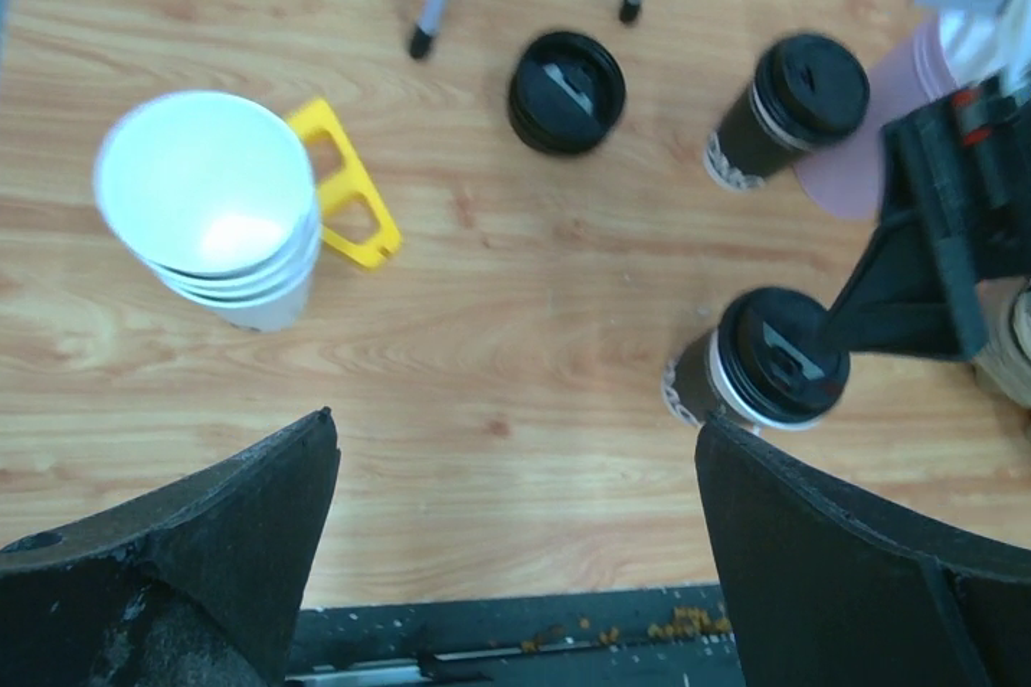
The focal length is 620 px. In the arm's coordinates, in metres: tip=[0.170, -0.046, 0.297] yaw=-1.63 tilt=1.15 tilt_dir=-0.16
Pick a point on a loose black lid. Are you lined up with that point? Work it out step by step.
Loose black lid: pixel (566, 90)
Where the gripper would land if lowered straight down: (419, 477)
Offset right in the picture ~ 0.096 m
Offset up in the picture ~ 0.301 m
Picture right, in the arm's axes = (cos(yaw), sin(yaw)) = (cos(-1.63), sin(-1.63)) = (-0.059, -0.998)
Picture up, in the arm's axes = (-sin(yaw), cos(yaw)) = (0.998, -0.059)
Move = offset right * picture right + offset up * picture up = 0.096 * (-0.059, -0.998) + 0.301 * (0.998, -0.059) = (0.295, -0.114) m
Goal = tip + move = (0.170, -0.046) + (0.295, -0.114) = (0.465, -0.160) m
Distance to move = sqrt(0.295**2 + (-0.114)**2) = 0.316 m
Lined up (within 0.02 m)? 0.316 >= 0.02, so no
